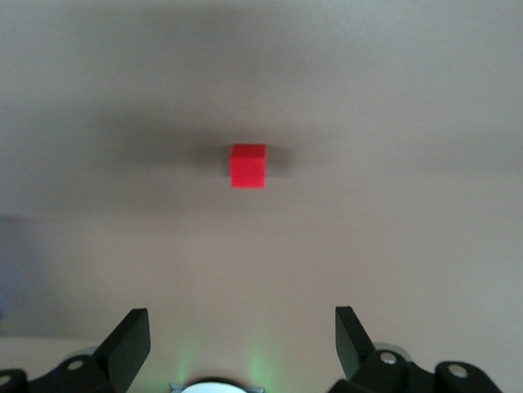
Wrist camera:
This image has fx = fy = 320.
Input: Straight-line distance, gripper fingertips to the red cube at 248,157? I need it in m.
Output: 0.179
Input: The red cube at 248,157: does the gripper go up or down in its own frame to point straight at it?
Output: up
